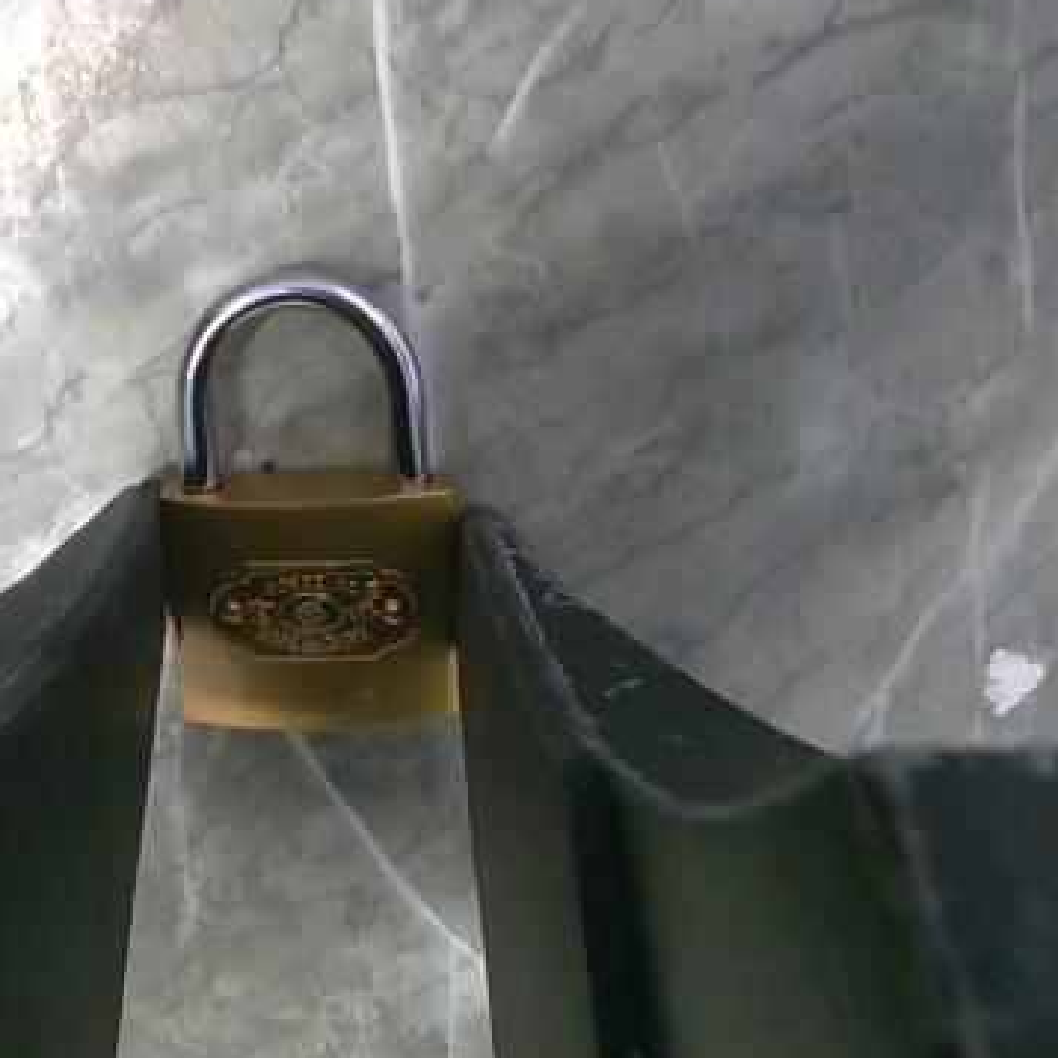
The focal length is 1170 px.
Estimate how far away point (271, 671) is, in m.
0.14
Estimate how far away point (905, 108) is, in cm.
13.9
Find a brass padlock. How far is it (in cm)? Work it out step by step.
Pixel: (309, 573)
Opposite edges: (311, 271), (311, 727)
Apparent span = 727 − 271 = 456 px
Actual span ≈ 5.8 cm
Distance from the camera = focal length × actual span ÷ apparent span = 1170 × 5.8 ÷ 456 = 14.9 cm
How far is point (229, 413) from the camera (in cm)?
15.0
